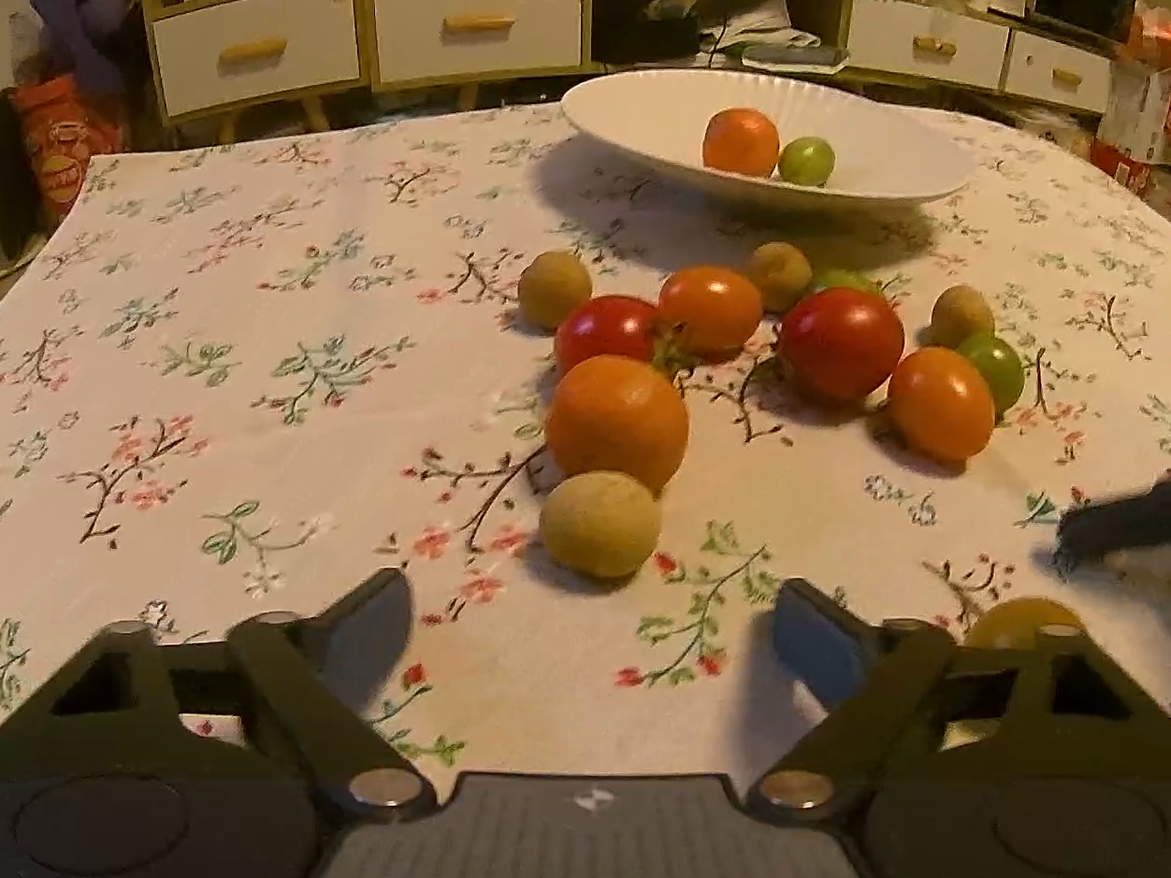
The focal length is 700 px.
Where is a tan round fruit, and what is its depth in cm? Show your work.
Pixel: (602, 525)
Edge pixels: (542, 504), (657, 543)
Apparent size = sqrt((657 - 542)**2 + (543 - 504)**2) = 121 px
Physical size ~ 2.8 cm
Depth = focal length * physical size / apparent size = 700 * 2.8 / 121 = 16.2 cm
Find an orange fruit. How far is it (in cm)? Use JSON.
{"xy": [741, 141], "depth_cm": 30.9}
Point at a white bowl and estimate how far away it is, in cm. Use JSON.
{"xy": [661, 99], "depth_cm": 37.6}
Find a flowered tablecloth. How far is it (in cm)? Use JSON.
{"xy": [240, 309], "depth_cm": 25.1}
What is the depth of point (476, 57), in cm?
108.0
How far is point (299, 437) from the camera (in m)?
0.198
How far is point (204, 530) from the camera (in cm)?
16.9
